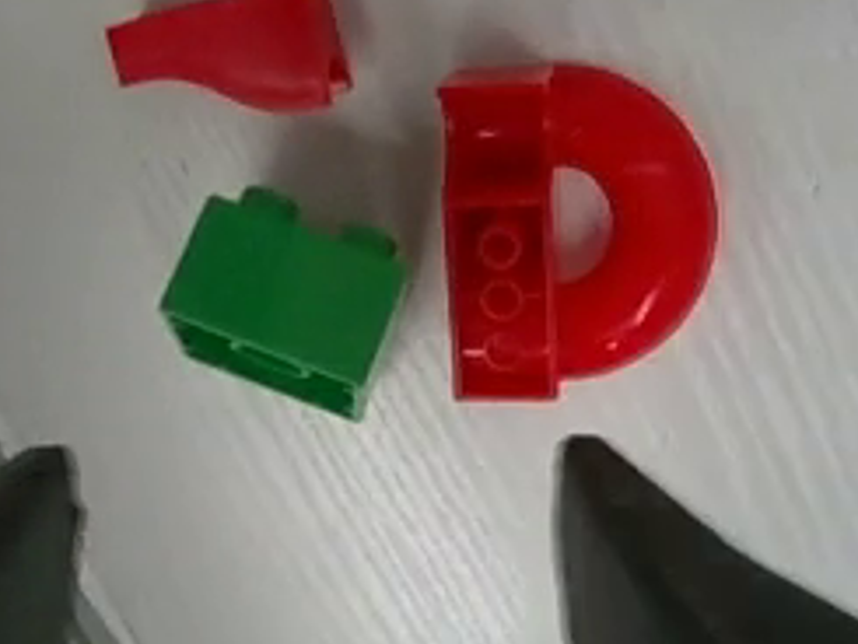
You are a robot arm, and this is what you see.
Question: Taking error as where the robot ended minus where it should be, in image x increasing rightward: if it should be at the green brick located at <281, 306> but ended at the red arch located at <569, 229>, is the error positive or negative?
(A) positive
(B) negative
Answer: (A)

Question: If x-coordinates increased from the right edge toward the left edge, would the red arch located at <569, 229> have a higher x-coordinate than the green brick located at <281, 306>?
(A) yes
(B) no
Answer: (B)

